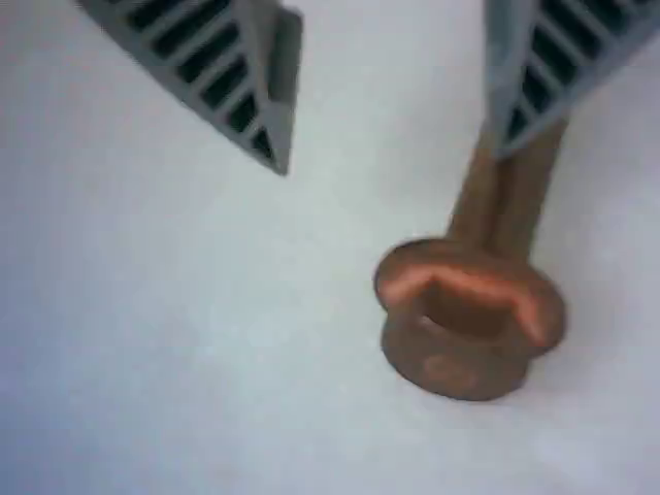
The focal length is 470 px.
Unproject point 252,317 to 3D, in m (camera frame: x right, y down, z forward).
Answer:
(-0.022, 0.025, 0.153)

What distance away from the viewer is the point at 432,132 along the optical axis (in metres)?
0.138

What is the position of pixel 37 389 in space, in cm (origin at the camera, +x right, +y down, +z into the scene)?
(-8.6, 4.5, 14.3)

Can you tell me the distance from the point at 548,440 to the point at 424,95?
17.4 cm

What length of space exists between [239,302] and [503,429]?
0.471 feet

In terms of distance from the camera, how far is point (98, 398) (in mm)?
151

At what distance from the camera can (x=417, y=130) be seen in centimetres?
13.6

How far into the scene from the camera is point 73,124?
0.360 ft

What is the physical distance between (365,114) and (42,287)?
0.326 feet

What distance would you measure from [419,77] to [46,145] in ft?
0.314

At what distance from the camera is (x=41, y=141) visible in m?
0.110

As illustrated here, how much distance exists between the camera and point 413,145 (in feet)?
0.454

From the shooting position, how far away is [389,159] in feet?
0.454

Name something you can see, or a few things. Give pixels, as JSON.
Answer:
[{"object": "bolt", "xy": [469, 321]}]

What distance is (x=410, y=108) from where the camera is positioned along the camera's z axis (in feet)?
0.434
